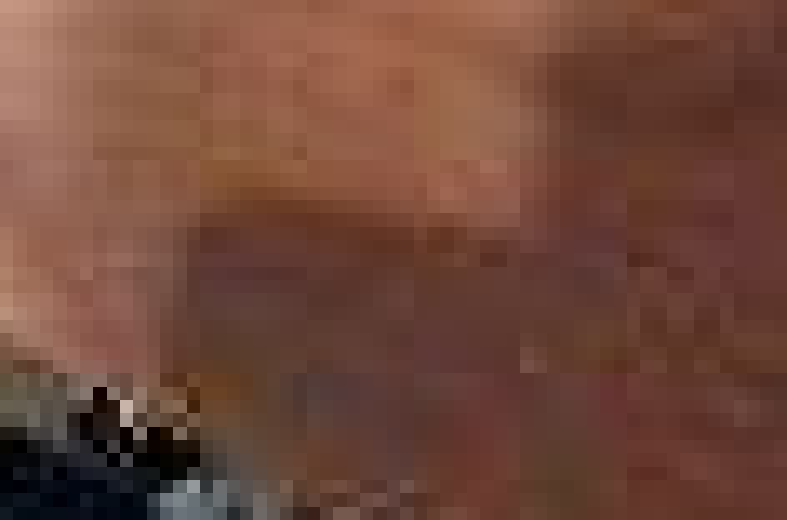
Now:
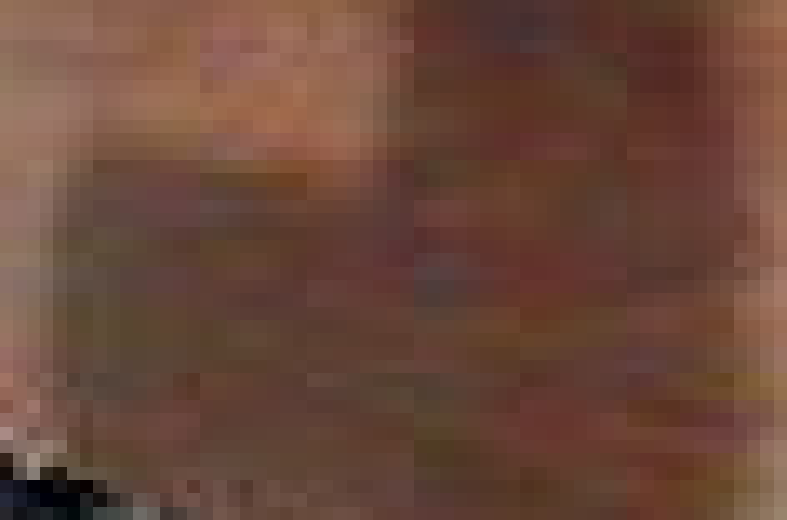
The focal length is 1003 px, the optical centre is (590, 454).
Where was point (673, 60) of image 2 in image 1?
out of view
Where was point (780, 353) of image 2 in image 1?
out of view
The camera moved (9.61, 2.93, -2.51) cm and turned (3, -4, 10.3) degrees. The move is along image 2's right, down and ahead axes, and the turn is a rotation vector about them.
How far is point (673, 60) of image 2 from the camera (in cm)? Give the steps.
Same point in image 1: out of view, so can't triangulate
Depth by eye ≈ 14.0 cm
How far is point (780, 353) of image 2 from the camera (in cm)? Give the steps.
Same point in image 1: out of view, so can't triangulate
Depth by eye ≈ 15.3 cm
